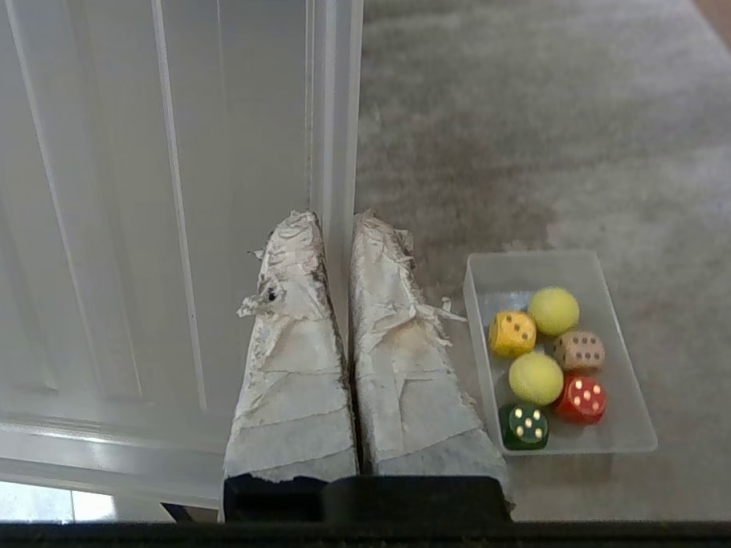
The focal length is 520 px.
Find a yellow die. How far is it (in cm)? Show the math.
Pixel: (510, 332)
Edge pixels: (512, 311), (512, 357)
Span in pixels = 357 − 311 = 46 px
Physical span ≈ 6.1 cm
Distance from the camera = focal length × physical span ÷ span in pixels = 520 × 6.1 ÷ 46 = 69.0 cm
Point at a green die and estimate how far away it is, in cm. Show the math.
Pixel: (521, 416)
Edge pixels: (500, 426), (548, 426)
Span in pixels = 548 − 500 = 48 px
Physical span ≈ 5.6 cm
Distance from the camera = focal length × physical span ÷ span in pixels = 520 × 5.6 ÷ 48 = 60.7 cm
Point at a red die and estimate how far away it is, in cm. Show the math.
Pixel: (581, 400)
Edge pixels: (575, 422), (591, 377)
Span in pixels = √((591 − 575)² + (422 − 377)²) = 48 px
Physical span ≈ 5.9 cm
Distance from the camera = focal length × physical span ÷ span in pixels = 520 × 5.9 ÷ 48 = 63.9 cm
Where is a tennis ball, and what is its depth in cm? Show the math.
Pixel: (553, 309)
Edge pixels: (543, 289), (564, 332)
Span in pixels = √((564 − 543)² + (332 − 289)²) = 48 px
Physical span ≈ 6.3 cm
Distance from the camera = focal length × physical span ÷ span in pixels = 520 × 6.3 ÷ 48 = 68.2 cm
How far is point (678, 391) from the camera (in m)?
0.698
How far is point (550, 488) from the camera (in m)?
0.647
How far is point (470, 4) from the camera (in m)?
1.091
